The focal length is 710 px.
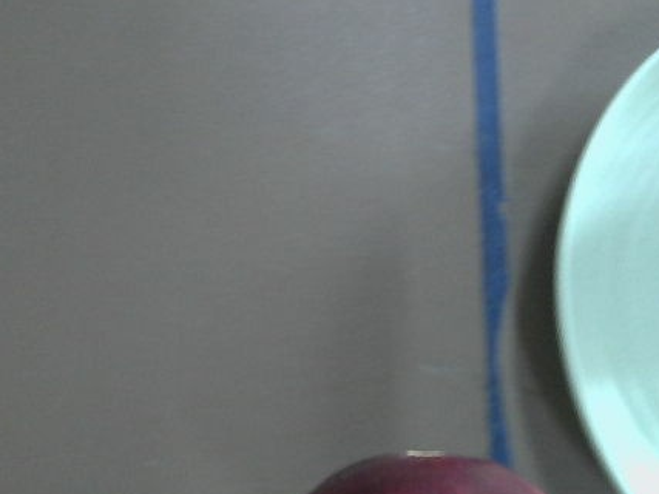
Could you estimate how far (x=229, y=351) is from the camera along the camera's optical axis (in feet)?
0.838

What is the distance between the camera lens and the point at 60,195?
10.17 inches

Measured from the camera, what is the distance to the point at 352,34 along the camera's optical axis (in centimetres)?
27.7

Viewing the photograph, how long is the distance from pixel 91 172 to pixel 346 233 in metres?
0.094

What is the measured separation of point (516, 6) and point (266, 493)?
210mm

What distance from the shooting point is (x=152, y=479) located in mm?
247

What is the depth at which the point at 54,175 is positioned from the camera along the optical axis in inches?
10.20

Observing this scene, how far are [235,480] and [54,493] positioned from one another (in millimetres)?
60

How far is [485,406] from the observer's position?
0.260 m

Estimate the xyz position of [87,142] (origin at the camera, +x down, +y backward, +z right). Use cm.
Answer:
(-3.8, -26.2, -8.7)

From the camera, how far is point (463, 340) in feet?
0.862

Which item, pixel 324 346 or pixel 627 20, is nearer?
pixel 324 346

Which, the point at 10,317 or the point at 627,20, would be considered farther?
the point at 627,20

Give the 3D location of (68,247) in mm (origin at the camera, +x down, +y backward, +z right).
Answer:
(0, -256, -92)

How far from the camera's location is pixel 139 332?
0.254 meters

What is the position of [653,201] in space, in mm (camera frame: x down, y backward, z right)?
(-17, -269, 124)

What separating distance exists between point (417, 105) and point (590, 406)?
4.99 inches

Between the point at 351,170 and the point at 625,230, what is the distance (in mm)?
106

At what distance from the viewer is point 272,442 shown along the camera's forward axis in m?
0.252

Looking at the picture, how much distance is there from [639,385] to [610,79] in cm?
12.1
